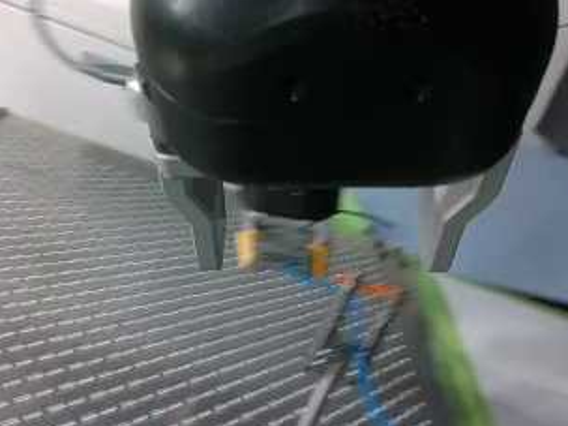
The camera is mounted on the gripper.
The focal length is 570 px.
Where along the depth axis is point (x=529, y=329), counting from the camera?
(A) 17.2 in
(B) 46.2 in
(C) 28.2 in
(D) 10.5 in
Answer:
(C) 28.2 in
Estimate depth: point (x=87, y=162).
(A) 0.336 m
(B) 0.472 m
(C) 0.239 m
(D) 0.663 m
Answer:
(D) 0.663 m
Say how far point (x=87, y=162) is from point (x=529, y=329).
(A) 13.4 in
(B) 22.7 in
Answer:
(B) 22.7 in
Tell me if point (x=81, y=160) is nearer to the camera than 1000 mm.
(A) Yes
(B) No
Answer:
(A) Yes
